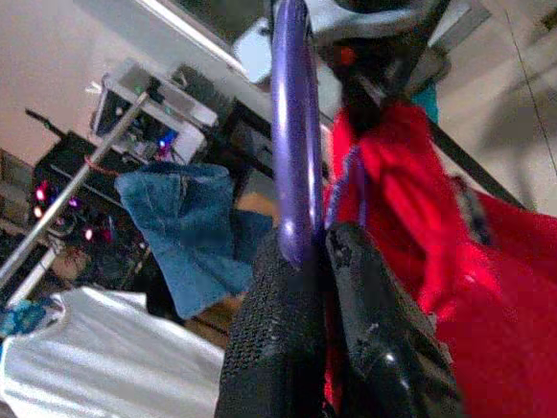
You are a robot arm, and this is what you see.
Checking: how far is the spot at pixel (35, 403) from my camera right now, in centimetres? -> 62.6
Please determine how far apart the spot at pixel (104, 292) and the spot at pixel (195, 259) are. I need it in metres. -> 0.270
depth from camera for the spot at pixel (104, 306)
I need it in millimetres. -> 849
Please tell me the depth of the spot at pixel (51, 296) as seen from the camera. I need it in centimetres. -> 80.6
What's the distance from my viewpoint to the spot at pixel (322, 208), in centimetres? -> 8.1
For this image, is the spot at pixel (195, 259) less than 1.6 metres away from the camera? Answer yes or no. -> Yes
